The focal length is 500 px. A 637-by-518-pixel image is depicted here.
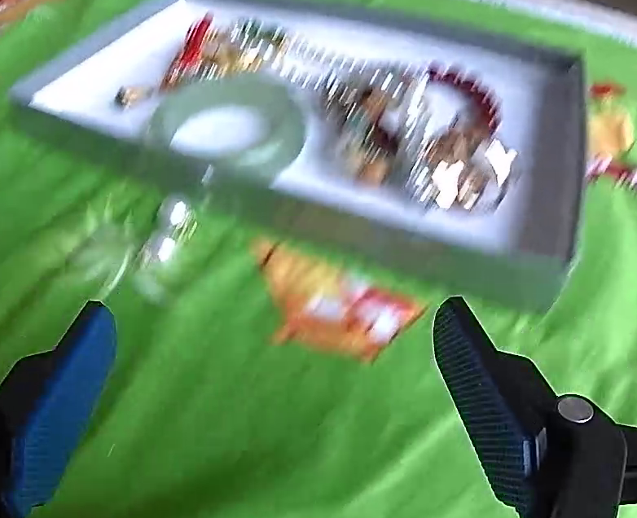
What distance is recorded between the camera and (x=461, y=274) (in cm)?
17.0

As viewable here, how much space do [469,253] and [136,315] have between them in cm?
12.2

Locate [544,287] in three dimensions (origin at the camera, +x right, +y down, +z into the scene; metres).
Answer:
(0.076, 0.012, 0.158)

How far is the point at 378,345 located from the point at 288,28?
0.233m

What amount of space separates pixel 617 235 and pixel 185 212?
19.2 centimetres

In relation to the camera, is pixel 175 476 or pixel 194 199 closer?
pixel 175 476

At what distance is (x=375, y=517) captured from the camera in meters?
0.136

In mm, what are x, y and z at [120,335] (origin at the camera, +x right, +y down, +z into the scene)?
(-73, 30, 176)

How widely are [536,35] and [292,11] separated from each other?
184 mm

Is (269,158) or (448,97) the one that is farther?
(448,97)

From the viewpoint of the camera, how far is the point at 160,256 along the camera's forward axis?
0.199 meters

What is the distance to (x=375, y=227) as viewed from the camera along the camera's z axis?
0.172m

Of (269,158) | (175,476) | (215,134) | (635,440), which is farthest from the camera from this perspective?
(215,134)

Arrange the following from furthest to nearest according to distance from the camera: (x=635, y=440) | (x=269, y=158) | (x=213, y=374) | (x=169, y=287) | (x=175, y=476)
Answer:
(x=269, y=158)
(x=169, y=287)
(x=213, y=374)
(x=175, y=476)
(x=635, y=440)

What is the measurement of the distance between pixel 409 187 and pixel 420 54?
0.124 m

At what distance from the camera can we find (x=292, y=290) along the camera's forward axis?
19.0cm

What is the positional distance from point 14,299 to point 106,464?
0.087 m

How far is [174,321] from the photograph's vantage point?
0.181 m

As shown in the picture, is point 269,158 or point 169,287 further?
point 269,158

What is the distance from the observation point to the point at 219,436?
0.153m

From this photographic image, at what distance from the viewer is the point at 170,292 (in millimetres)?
189

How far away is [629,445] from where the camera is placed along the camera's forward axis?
0.233 ft

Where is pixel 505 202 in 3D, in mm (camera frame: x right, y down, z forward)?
(84, -23, 213)
